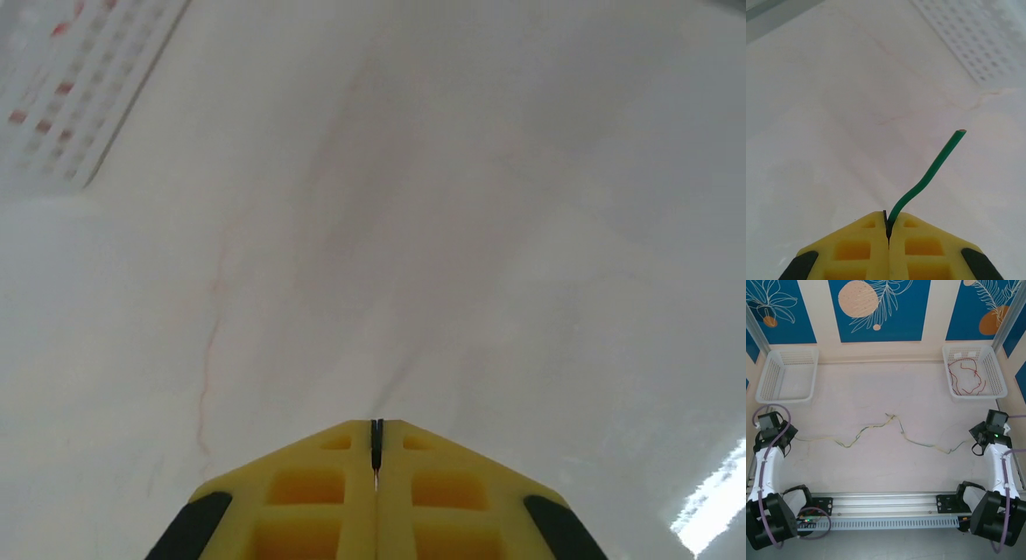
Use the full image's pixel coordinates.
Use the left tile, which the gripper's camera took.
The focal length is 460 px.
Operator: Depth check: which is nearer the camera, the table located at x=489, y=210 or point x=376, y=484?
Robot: Point x=376, y=484
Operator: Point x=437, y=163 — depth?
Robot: Approx. 0.189m
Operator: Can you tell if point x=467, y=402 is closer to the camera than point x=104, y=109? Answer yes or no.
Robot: Yes
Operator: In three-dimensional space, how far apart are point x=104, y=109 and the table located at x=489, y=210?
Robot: Approx. 0.216m
